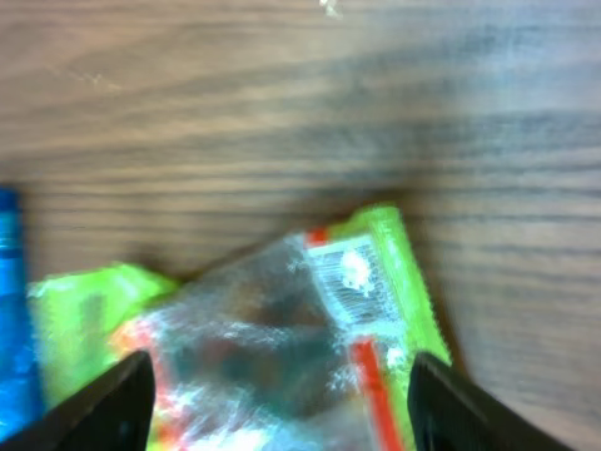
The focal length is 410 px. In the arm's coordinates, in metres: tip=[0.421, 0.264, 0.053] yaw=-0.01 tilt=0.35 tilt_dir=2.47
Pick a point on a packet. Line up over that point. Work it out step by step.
Packet: pixel (284, 340)
Spot straight below the gripper: (312, 306)
Error right in the picture ≈ -0.009 m
Error up in the picture ≈ -0.014 m
Picture right, in the arm's axes = (cos(yaw), sin(yaw)) = (cos(-0.01), sin(-0.01)) = (1.000, -0.010)
Picture up, in the arm's axes = (-sin(yaw), cos(yaw)) = (0.010, 1.000)
Move = error right × picture right + error up × picture up = -0.009 × (1.000, -0.010) + (-0.014) × (0.010, 1.000) = (-0.009, -0.014) m
Target = tip + move = (0.421, 0.264) + (-0.009, -0.014) = (0.412, 0.250) m
Length of the move = √((-0.009)² + (-0.014)²) = 0.017 m
Lined up to begin with (within 0.02 m)? 0.017 < 0.02, so yes
